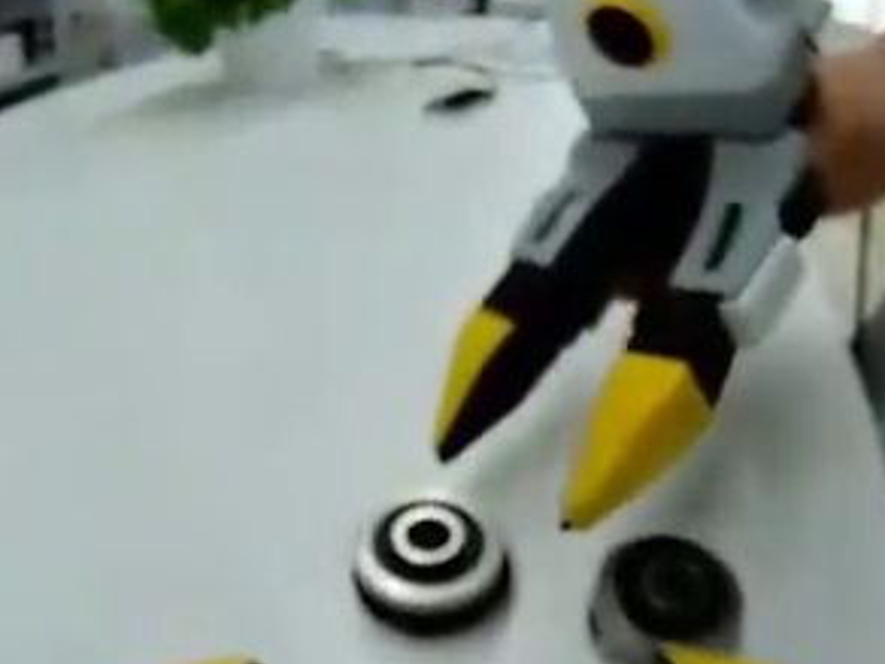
**Question:** the small metal wheel seen at (428, 568), width
No need to be exact.
**Answer:** Measured across, the small metal wheel seen at (428, 568) comes to 39 mm.

**Question:** distance camera the small metal wheel seen at (428, 568)
No need to be exact.
**Answer:** From the lens, the small metal wheel seen at (428, 568) is about 162 mm away.

